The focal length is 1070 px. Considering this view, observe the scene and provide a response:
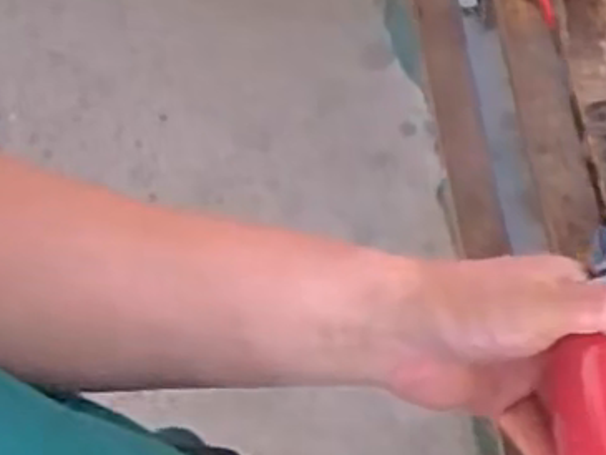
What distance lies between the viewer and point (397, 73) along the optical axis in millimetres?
1762

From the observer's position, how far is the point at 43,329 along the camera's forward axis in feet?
1.580

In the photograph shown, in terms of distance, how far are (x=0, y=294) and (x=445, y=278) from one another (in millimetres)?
185

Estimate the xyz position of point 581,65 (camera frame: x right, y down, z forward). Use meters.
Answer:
(0.213, -0.126, 0.812)

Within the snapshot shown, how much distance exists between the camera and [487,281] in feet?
1.635

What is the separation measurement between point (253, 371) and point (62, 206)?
107 millimetres

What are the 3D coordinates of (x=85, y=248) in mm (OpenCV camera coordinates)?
(-88, 9, 488)

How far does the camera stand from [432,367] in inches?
20.25

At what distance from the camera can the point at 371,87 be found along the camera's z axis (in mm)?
1794

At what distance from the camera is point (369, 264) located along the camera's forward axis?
0.510 meters

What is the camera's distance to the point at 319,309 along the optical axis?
0.500 meters

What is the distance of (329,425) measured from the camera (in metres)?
1.494

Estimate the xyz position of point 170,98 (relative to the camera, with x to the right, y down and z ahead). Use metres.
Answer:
(-0.204, -0.208, 1.863)

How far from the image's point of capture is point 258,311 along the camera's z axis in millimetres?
498
